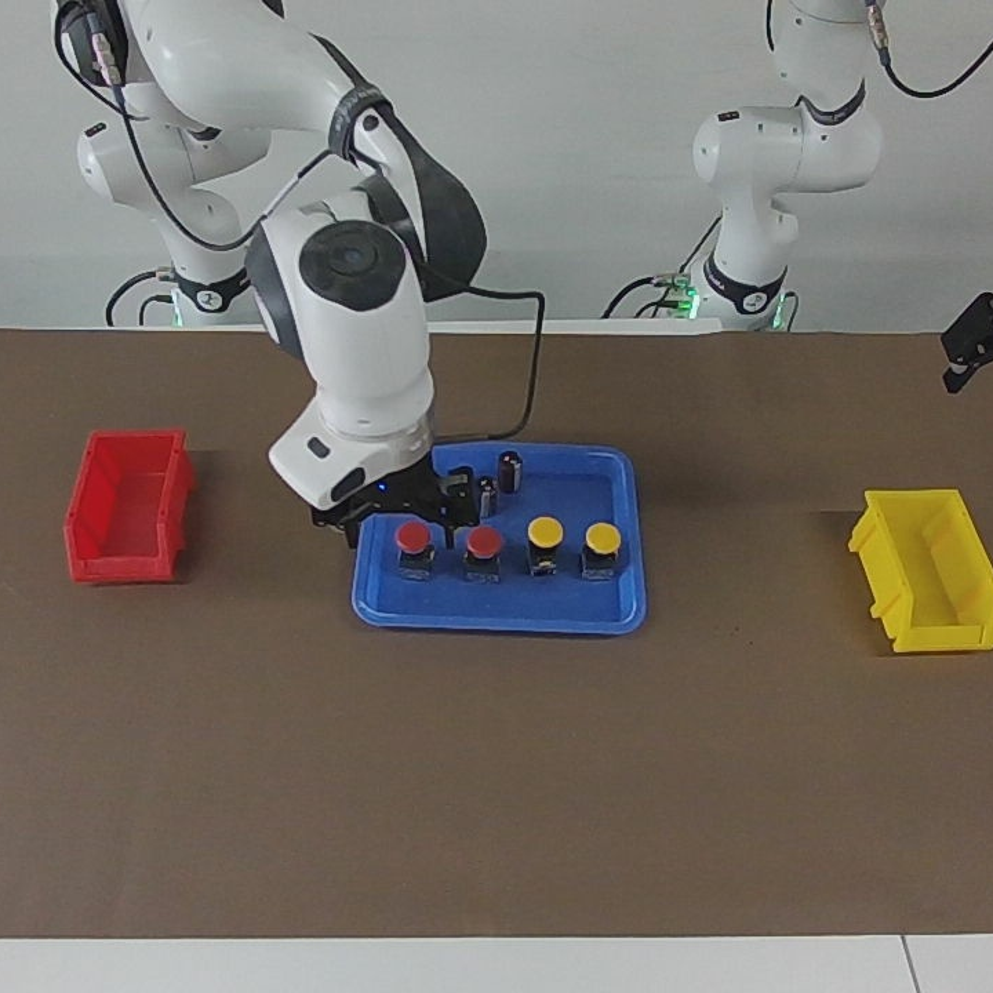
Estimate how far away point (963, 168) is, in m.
1.771
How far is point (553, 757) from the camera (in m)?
0.882
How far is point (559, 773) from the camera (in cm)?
87.3
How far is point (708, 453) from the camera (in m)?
1.119
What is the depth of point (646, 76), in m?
1.588
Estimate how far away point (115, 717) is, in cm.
89.7
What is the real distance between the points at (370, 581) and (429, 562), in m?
0.072
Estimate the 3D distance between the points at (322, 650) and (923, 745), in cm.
65.3
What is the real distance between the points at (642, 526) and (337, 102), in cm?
58.8
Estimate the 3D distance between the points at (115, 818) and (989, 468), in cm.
112.7
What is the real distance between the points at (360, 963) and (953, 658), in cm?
70.9
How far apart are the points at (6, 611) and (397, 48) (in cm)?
116.3
